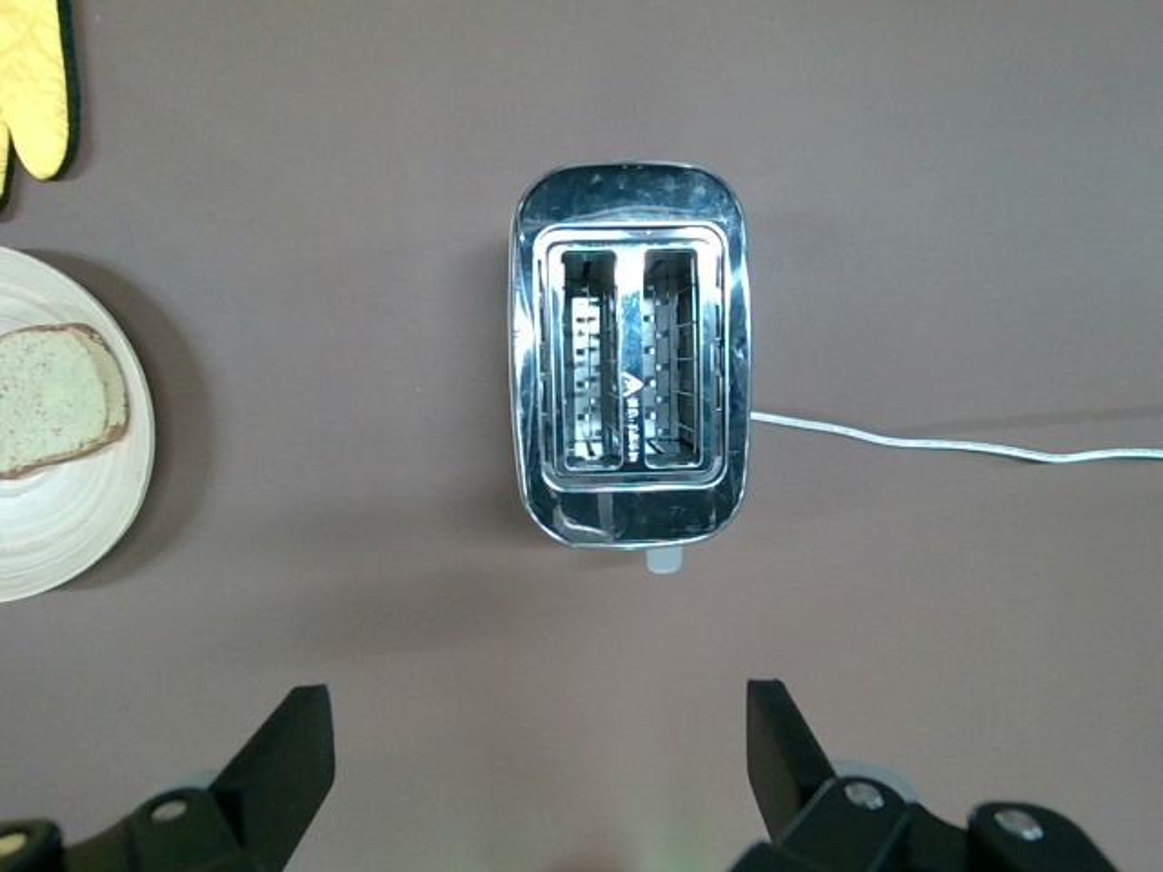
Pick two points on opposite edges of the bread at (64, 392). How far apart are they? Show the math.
Real size ≈ 11.4 cm
Opposite edges: (64, 324), (64, 460)
Size in the image = 460 - 324 = 136 px
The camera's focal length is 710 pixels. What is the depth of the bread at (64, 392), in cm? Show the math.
Distance = focal length × real size / size in the image = 710 × 11.4 / 136 = 59.5 cm
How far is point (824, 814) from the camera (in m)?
0.101
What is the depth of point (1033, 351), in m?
0.636
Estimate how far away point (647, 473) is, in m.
0.459
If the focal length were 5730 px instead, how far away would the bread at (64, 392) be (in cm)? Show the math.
Distance = focal length × real size / size in the image = 5730 × 11.4 / 136 = 480.3 cm
